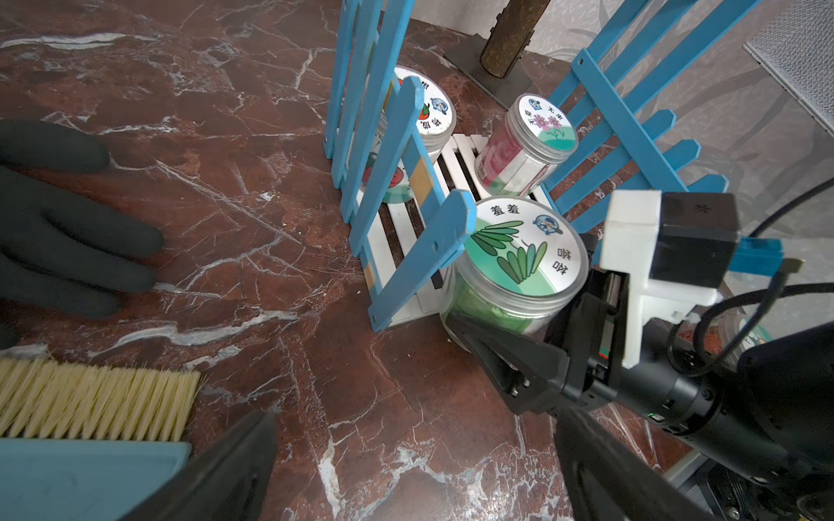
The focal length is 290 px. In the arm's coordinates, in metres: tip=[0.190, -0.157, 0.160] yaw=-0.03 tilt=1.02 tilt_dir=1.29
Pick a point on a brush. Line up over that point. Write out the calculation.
Brush: at (90, 401)
Going straight down, the gripper lands at: (339, 428)
Gap right in the picture ~ -0.148 m
Gap up in the picture ~ 0.014 m
Picture right, in the arm's axes = (cos(yaw), sin(yaw)) = (cos(-0.03), sin(-0.03)) = (1.000, -0.030)
Picture up, in the arm's axes = (-sin(yaw), cos(yaw)) = (0.030, 1.000)
Move = gap right * picture right + gap up * picture up = -0.148 * (1.000, -0.030) + 0.014 * (0.030, 1.000) = (-0.148, 0.018) m
Target = tip + move = (0.190, -0.157) + (-0.148, 0.018) = (0.042, -0.139) m
Distance to move = sqrt((-0.148)**2 + 0.018**2) = 0.149 m
Lined up before the move (within 0.02 m)? 0.149 >= 0.02, so no
